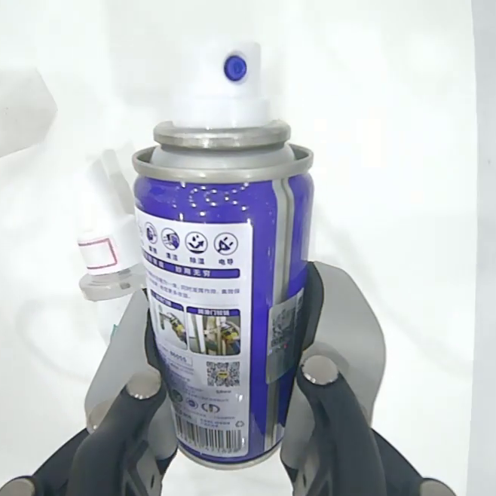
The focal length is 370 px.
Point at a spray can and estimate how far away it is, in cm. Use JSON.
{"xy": [221, 197], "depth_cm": 7.2}
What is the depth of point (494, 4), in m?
0.587
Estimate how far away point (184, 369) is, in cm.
9.4
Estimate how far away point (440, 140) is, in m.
0.142
